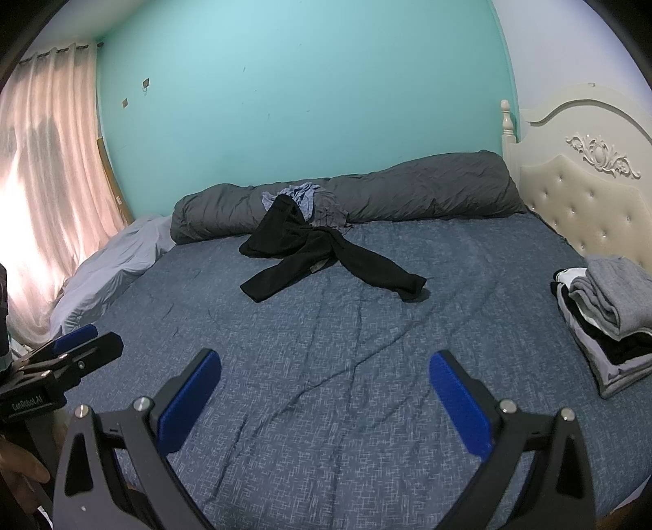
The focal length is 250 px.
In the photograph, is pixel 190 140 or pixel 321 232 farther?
pixel 190 140

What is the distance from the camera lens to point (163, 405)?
0.067 metres

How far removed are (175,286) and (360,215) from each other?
84.0cm

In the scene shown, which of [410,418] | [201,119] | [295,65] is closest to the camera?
[410,418]

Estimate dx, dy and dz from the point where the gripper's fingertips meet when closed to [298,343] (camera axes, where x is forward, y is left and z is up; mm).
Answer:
(451, 64, -112)

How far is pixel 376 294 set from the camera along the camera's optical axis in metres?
0.682

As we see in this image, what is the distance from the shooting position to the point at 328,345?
1.844 feet

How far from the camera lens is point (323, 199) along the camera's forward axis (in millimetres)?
1052

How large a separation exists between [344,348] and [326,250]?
388mm

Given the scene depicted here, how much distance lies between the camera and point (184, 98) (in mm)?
1083

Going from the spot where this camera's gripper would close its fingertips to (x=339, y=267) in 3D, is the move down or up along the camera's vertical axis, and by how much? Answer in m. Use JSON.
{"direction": "up", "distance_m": 0.082}

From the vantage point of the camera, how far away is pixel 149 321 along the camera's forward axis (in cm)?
73.0

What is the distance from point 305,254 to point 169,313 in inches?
20.67

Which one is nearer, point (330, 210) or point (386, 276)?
point (386, 276)

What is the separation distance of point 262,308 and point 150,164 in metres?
1.575

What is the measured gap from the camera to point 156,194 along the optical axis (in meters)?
1.488

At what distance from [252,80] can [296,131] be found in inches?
16.84

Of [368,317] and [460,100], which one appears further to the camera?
[460,100]

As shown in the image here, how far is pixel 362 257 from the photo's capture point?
0.794 metres

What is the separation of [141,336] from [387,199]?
1087 millimetres

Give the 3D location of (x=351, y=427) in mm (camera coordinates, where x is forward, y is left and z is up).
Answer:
(396, -47, -263)

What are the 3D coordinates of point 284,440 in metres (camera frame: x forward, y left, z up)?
(0.383, 0.074, -0.289)

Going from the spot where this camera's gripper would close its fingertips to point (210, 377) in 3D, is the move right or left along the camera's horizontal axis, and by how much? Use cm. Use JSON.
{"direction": "left", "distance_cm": 5.3}

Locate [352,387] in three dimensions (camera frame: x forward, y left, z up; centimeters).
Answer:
(46.7, -5.4, -21.1)

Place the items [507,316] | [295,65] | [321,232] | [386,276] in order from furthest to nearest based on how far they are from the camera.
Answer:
1. [295,65]
2. [321,232]
3. [386,276]
4. [507,316]

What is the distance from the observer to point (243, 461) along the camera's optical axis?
343 mm

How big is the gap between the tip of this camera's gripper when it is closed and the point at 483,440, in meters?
0.089
